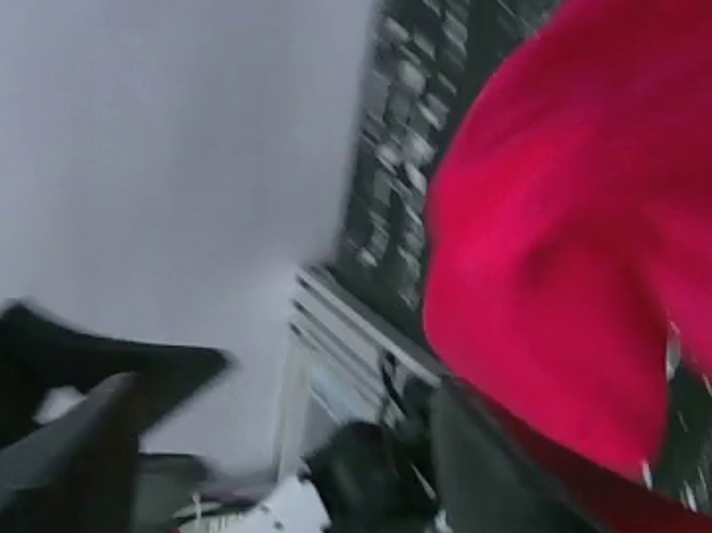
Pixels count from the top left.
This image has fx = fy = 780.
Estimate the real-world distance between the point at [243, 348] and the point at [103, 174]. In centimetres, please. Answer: Approx. 26.4 cm.
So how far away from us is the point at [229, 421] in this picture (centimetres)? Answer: Approx. 89.4 cm.
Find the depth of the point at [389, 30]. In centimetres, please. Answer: Approx. 70.1 cm.
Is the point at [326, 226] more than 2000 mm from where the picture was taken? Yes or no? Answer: No.
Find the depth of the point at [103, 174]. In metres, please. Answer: Approx. 0.693 m.
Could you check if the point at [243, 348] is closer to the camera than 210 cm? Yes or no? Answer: Yes.
